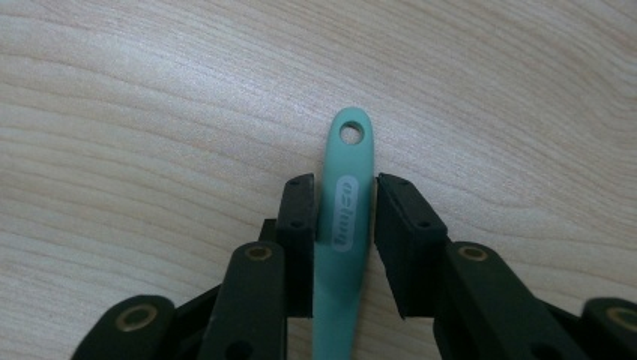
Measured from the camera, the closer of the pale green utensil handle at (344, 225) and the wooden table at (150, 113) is the pale green utensil handle.
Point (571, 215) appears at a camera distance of 0.113 m.
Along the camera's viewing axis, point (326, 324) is 0.090 m out.
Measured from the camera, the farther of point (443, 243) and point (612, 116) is point (612, 116).
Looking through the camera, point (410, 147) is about 0.113 m away.
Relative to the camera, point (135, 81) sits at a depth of 0.112 m.
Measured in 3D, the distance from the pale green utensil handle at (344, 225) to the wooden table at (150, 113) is 0.078 m.
